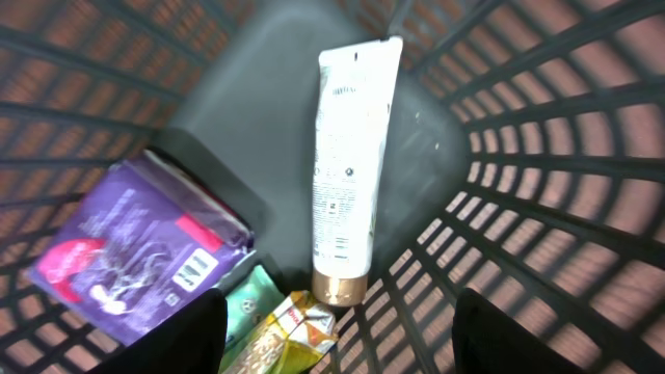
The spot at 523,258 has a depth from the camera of 185mm.
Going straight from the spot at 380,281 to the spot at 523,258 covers 138mm.
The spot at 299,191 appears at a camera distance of 315mm.
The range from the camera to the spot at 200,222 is 265mm.
